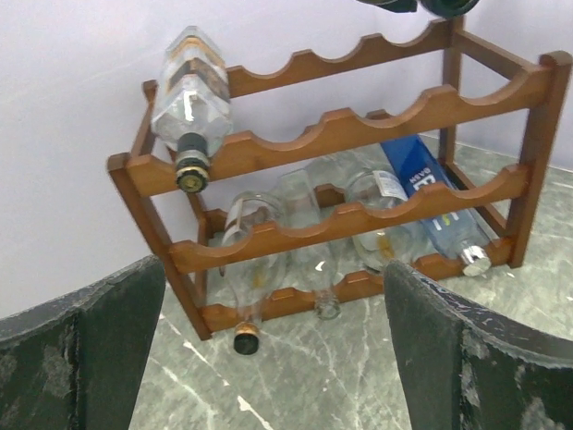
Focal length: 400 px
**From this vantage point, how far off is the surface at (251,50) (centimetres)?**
approximately 63.6 centimetres

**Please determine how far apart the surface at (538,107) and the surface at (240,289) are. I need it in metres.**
approximately 0.383 metres

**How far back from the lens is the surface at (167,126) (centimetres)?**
approximately 39.3 centimetres

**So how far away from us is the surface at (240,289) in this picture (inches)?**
approximately 19.8 inches

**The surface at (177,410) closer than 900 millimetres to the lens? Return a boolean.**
true

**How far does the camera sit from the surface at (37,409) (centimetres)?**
approximately 7.5 centimetres

